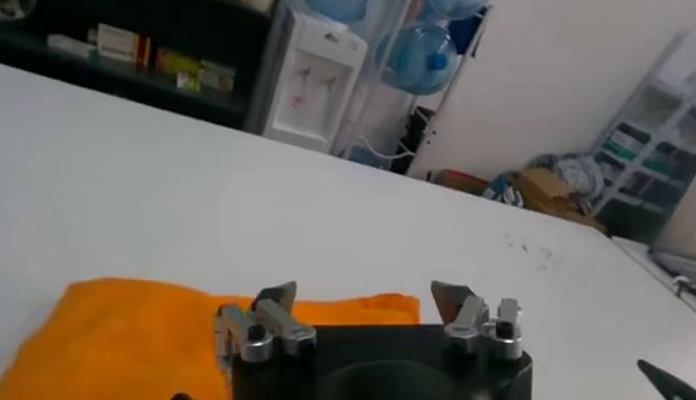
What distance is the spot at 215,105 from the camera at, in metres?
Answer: 1.529 m
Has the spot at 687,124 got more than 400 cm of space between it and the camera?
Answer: no
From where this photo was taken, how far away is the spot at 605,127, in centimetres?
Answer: 240.3 cm
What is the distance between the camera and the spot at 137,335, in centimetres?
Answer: 24.2 cm
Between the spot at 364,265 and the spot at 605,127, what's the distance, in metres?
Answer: 2.643 m
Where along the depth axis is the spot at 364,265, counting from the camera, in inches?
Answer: 16.3 in
